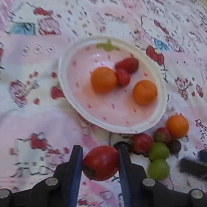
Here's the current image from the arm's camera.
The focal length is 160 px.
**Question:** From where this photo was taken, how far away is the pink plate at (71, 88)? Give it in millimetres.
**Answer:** Close to 243 millimetres.

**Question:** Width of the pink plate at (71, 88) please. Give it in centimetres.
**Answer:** I'd estimate 19.2 centimetres.

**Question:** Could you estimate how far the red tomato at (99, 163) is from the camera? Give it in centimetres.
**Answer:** I'd say 11.2 centimetres.

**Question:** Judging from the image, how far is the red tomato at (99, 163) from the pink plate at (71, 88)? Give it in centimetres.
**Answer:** Best guess: 15.5 centimetres.

